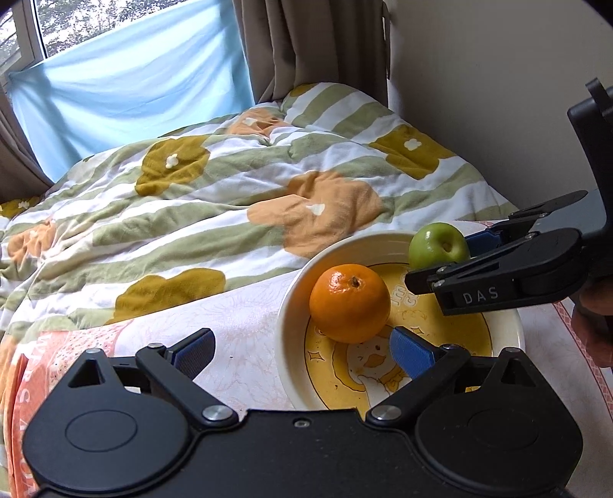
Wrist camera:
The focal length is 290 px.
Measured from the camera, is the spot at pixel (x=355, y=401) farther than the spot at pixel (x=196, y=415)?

Yep.

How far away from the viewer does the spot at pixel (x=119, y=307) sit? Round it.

I'd say 50 cm.

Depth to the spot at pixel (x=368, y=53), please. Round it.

Its depth is about 97 cm.

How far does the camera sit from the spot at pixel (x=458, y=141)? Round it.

86 cm.

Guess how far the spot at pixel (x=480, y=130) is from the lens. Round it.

It's roughly 73 cm from the lens.

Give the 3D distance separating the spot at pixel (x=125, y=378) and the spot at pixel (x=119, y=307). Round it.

Somewhere around 52 cm.

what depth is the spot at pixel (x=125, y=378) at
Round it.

I'd estimate 9 cm.

